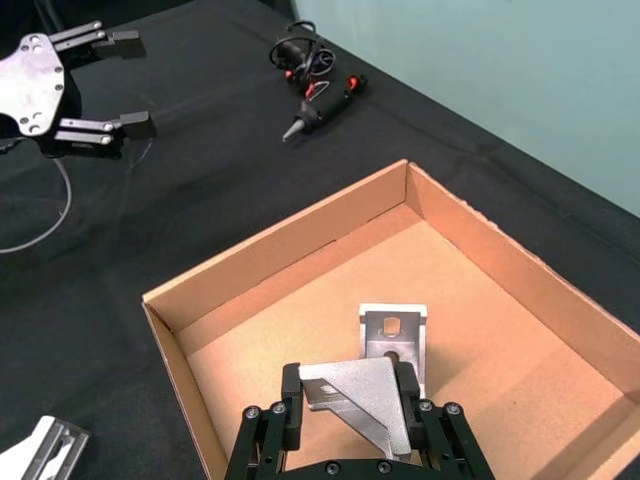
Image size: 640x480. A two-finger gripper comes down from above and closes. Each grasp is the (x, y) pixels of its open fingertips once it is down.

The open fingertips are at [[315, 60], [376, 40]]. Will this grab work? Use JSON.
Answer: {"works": false, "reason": "finger_hits_object"}

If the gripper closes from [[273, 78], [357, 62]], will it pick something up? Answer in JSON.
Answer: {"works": true}

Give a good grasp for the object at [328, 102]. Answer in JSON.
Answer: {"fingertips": [[273, 79], [353, 60]]}

